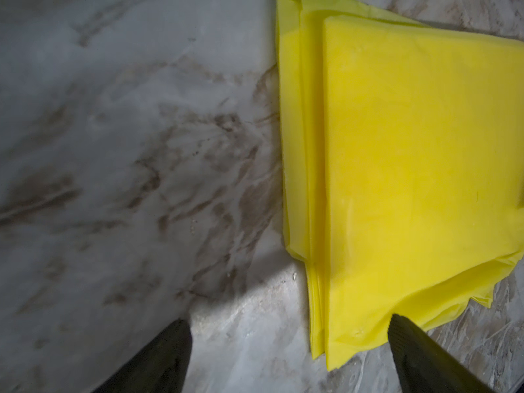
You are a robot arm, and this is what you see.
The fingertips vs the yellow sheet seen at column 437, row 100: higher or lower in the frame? Lower
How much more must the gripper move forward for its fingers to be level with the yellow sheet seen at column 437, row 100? Roughly 73 millimeters
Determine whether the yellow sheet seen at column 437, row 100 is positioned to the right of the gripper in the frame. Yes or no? Yes
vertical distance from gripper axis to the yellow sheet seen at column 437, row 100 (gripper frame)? Up 80 millimeters
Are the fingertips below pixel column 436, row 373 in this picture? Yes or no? No
